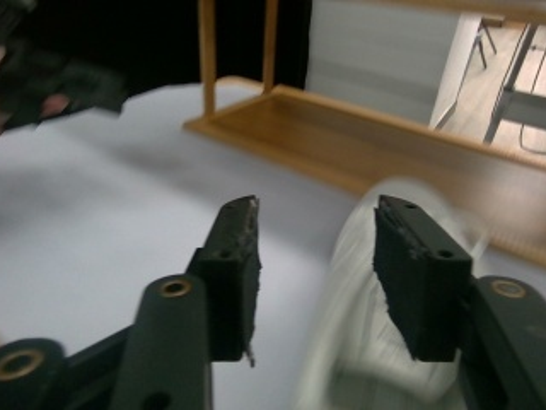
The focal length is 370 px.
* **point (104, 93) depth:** 11 inches
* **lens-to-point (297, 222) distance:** 14 inches
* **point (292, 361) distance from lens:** 9 inches
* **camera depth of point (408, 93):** 71 inches
